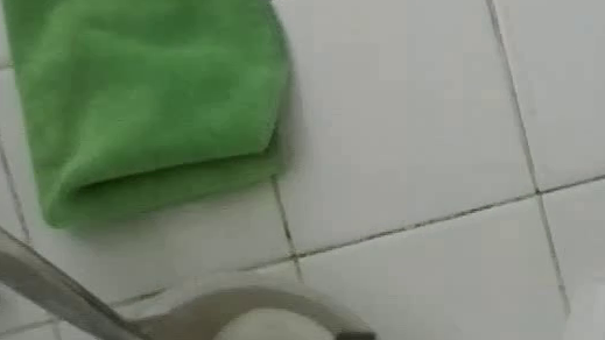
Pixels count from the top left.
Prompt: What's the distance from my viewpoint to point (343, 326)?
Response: Close to 352 millimeters.

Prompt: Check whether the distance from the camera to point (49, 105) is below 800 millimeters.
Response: yes

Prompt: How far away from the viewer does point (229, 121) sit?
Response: It's 359 millimeters away.

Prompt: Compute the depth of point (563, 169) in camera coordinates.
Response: Point (563, 169) sits about 366 millimeters away.

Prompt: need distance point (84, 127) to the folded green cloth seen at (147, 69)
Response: 35 millimeters or so.

